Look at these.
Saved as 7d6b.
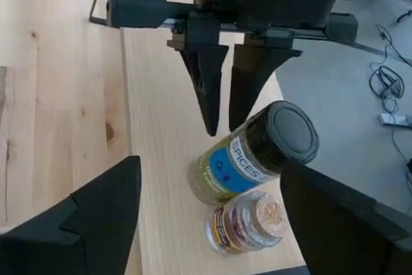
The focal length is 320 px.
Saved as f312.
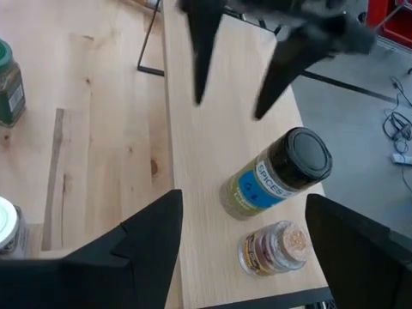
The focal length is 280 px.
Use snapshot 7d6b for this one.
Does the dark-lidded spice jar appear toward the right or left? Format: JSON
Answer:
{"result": "right"}
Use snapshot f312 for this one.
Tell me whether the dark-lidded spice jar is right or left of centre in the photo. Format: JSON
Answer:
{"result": "right"}
